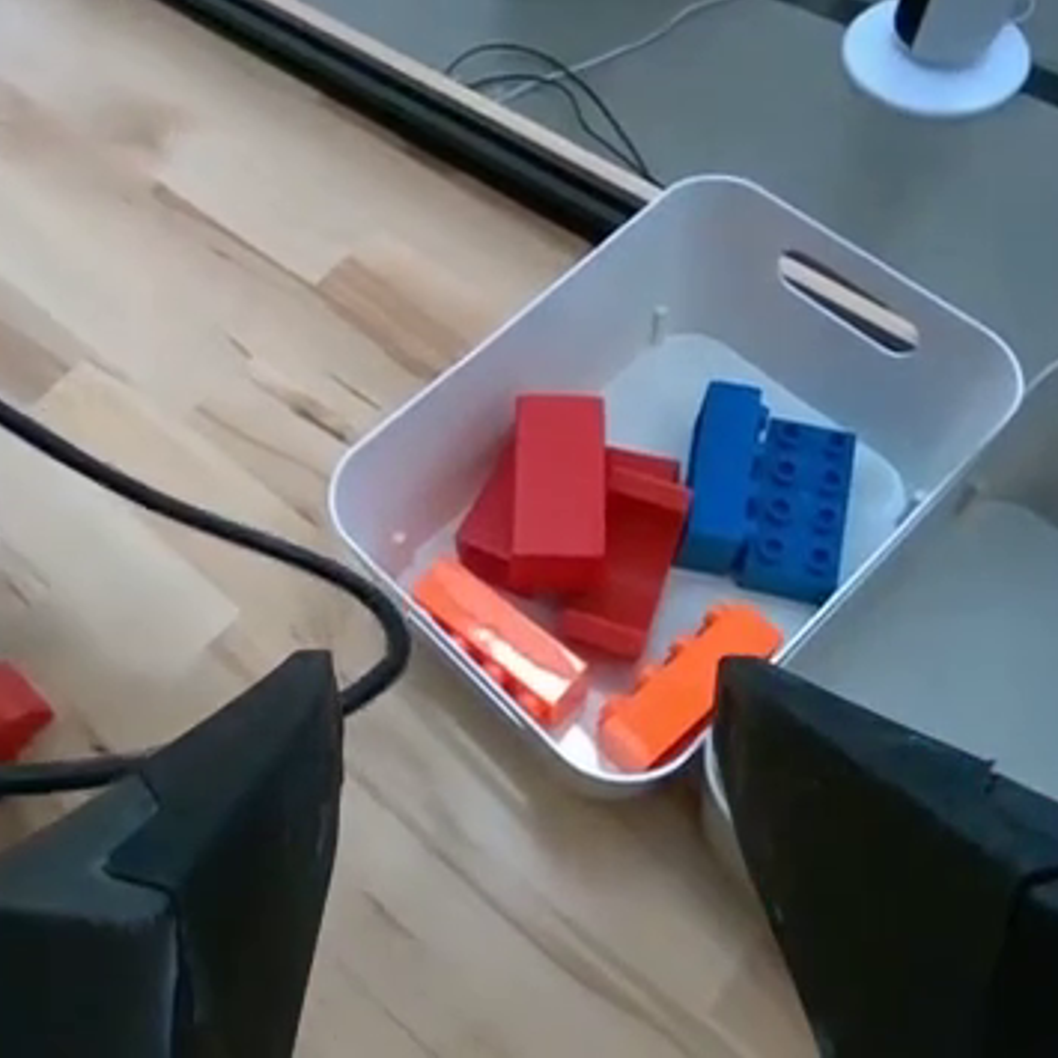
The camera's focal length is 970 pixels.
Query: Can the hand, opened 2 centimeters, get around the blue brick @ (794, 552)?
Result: No.
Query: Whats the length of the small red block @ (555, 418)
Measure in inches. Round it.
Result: 3 inches or so.
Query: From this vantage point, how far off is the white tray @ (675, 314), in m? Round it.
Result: I'd estimate 0.40 meters.
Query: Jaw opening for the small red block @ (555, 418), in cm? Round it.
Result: Approximately 3 centimeters.
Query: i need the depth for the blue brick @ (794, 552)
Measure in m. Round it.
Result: That's 0.34 meters.
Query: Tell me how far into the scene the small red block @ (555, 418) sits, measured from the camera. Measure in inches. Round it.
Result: I'd estimate 13 inches.
